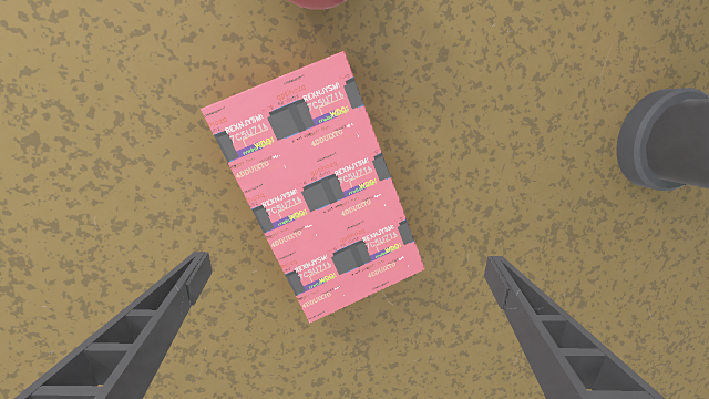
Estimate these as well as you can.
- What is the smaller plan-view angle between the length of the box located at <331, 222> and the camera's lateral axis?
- 68 deg.
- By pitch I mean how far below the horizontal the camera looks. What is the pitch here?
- 72 deg.
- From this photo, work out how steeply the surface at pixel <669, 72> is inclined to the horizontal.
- 0 deg.
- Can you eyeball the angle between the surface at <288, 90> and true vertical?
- 90 deg.
